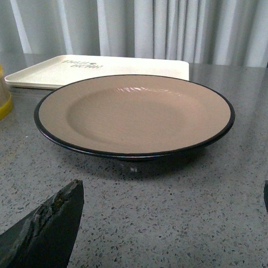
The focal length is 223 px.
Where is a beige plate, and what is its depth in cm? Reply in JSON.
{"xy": [133, 114], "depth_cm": 29.9}
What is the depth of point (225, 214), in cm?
18.2
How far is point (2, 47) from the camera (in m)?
0.784
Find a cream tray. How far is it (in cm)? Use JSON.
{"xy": [51, 70], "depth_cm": 57.1}
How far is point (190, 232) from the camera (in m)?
0.166
